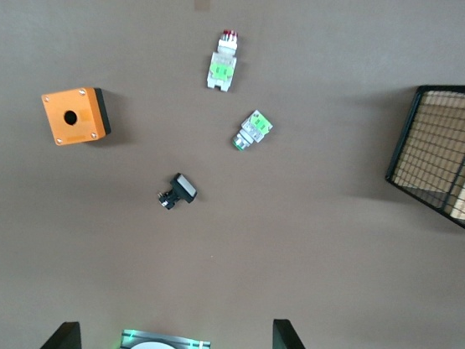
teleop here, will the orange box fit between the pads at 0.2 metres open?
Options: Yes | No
Yes
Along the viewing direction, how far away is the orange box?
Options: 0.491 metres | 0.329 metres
0.491 metres
